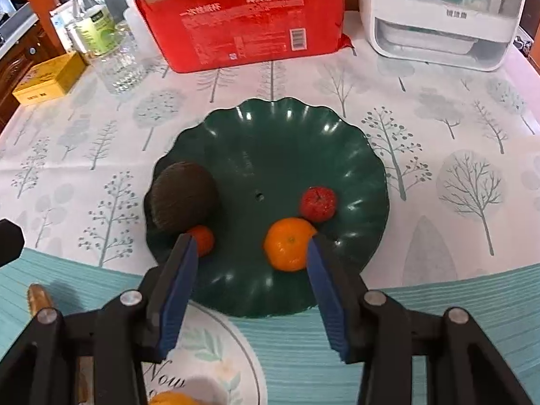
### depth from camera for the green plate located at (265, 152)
12.7 in.

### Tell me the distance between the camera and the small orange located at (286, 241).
9.0 in.

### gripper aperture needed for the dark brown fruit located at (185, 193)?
2.5 in.

